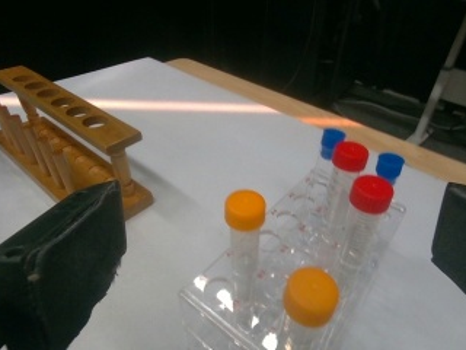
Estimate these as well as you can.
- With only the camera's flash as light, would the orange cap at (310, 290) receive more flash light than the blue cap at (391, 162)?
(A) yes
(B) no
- (A) yes
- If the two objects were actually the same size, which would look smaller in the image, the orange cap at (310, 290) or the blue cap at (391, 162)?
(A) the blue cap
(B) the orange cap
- (A) the blue cap
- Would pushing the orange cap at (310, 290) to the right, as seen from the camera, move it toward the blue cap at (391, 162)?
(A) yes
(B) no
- (A) yes
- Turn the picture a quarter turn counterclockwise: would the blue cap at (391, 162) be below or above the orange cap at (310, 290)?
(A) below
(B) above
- (B) above
